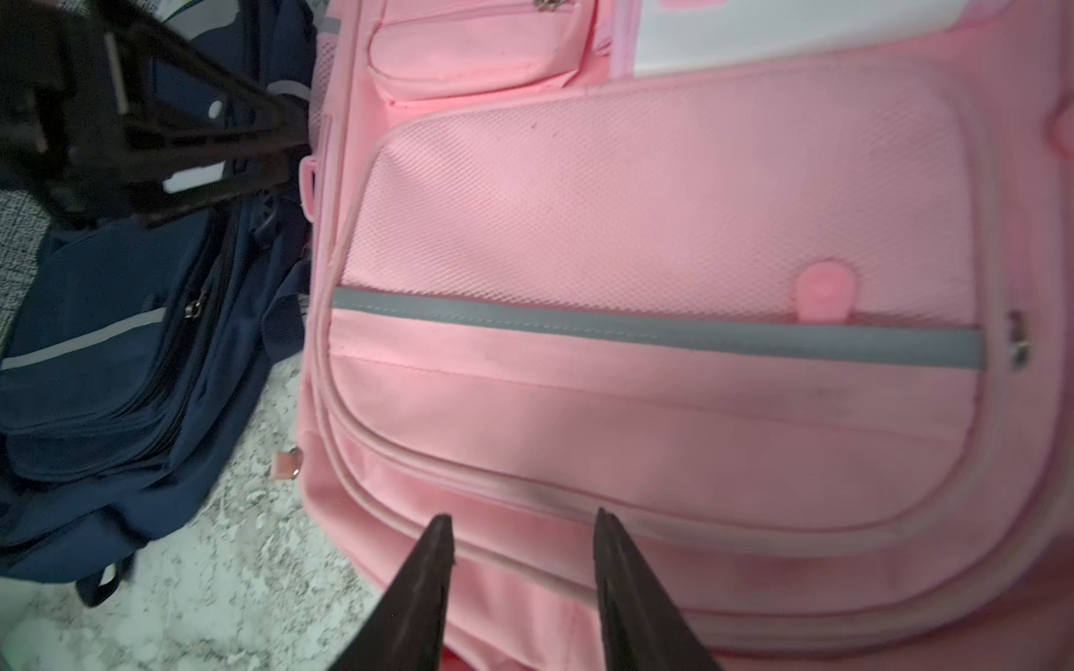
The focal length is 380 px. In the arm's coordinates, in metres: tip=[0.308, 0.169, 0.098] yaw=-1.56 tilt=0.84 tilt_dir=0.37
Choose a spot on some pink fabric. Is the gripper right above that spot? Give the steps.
Pink fabric: pixel (442, 415)
Spot straight below the gripper: (566, 524)
Error right in the image ≈ -0.043 m
Error up in the image ≈ 0.032 m
Image right, in the arm's axes = (cos(yaw), sin(yaw)) = (cos(-1.56), sin(-1.56)) = (0.011, -1.000)
Image up, in the arm's axes = (-sin(yaw), cos(yaw)) = (1.000, 0.011)
Move = error right × image right + error up × image up = -0.043 × (0.011, -1.000) + 0.032 × (1.000, 0.011) = (0.032, 0.043) m
New position = tip + move = (0.308, 0.169) + (0.032, 0.043) = (0.340, 0.212) m
Distance to move = √(0.032² + 0.043²) = 0.054 m
Lined up (within 0.02 m)? 0.054 ≥ 0.02, so no
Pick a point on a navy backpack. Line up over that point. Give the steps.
Navy backpack: pixel (158, 320)
Spot straight below the gripper: (566, 524)
Error right in the image ≈ -0.271 m
Error up in the image ≈ 0.097 m
Image right, in the arm's axes = (cos(yaw), sin(yaw)) = (cos(-1.56), sin(-1.56)) = (0.011, -1.000)
Image up, in the arm's axes = (-sin(yaw), cos(yaw)) = (1.000, 0.011)
Move = error right × image right + error up × image up = -0.271 × (0.011, -1.000) + 0.097 × (1.000, 0.011) = (0.094, 0.272) m
New position = tip + move = (0.308, 0.169) + (0.094, 0.272) = (0.402, 0.441) m
Distance to move = √(0.094² + 0.272²) = 0.288 m
Already lined up (within 0.02 m)? 0.288 ≥ 0.02, so no
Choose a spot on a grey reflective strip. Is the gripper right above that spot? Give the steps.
Grey reflective strip: pixel (941, 348)
Spot straight below the gripper: (566, 524)
Error right in the image ≈ 0.099 m
Error up in the image ≈ 0.044 m
Image right, in the arm's axes = (cos(yaw), sin(yaw)) = (cos(-1.56), sin(-1.56)) = (0.011, -1.000)
Image up, in the arm's axes = (-sin(yaw), cos(yaw)) = (1.000, 0.011)
Move = error right × image right + error up × image up = 0.099 × (0.011, -1.000) + 0.044 × (1.000, 0.011) = (0.045, -0.099) m
New position = tip + move = (0.308, 0.169) + (0.045, -0.099) = (0.353, 0.070) m
Distance to move = √(0.045² + (-0.099)²) = 0.109 m
Lined up (within 0.02 m)? 0.109 ≥ 0.02, so no
